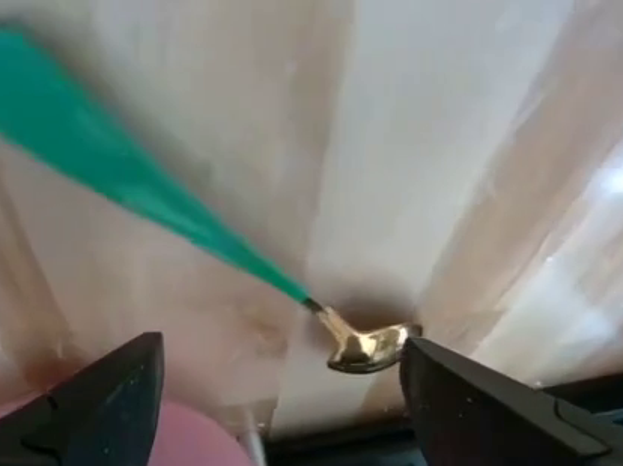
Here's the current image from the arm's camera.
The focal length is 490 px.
**Question:** Based on the hand-eye camera, up or down to aim at the green handle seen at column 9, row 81?
**Answer:** up

**Question:** Does the green handle lie on the left-hand or right-hand side of the gripper?
**Answer:** left

